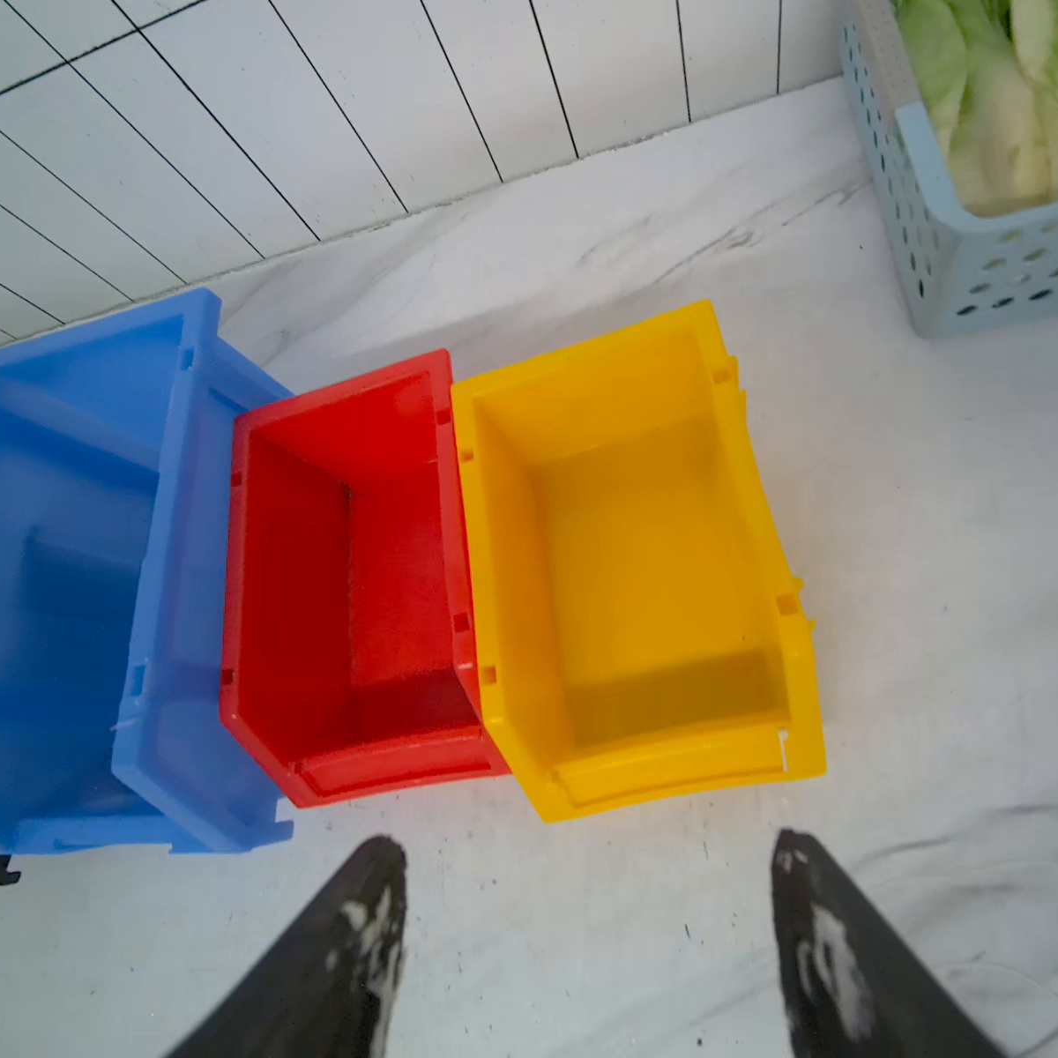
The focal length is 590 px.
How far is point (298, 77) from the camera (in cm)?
35.6
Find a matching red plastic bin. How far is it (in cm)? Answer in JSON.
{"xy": [350, 641], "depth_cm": 33.4}
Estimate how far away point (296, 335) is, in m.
0.42
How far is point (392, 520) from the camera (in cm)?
35.1
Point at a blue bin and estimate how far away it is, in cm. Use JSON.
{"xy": [50, 740], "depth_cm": 31.8}
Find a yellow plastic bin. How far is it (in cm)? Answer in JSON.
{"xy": [644, 629], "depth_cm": 29.5}
